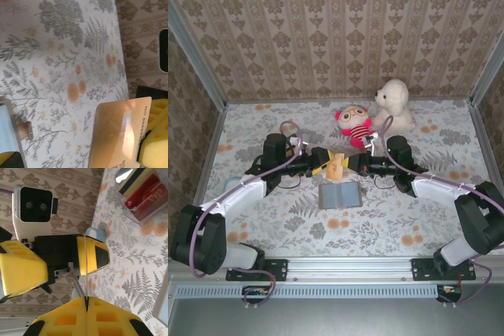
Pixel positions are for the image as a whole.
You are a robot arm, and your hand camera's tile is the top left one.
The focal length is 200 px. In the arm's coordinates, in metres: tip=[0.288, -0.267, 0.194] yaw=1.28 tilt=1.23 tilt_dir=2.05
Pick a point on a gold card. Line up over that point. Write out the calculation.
Gold card: pixel (116, 158)
Spot straight below the gripper: (94, 160)
Error right in the picture ≈ 0.019 m
Error up in the picture ≈ -0.001 m
Picture right, in the arm's axes = (cos(yaw), sin(yaw)) = (cos(1.28), sin(1.28)) = (0.287, 0.958)
Picture up, in the arm's axes = (-sin(yaw), cos(yaw)) = (-0.958, 0.287)
Move = error right × picture right + error up × picture up = 0.019 × (0.287, 0.958) + (-0.001) × (-0.958, 0.287) = (0.006, 0.018) m
Target = tip + move = (0.288, -0.267) + (0.006, 0.018) = (0.294, -0.249) m
Distance to move = √(0.006² + 0.018²) = 0.019 m
Lined up to begin with (within 0.02 m)? 0.019 < 0.02, so yes
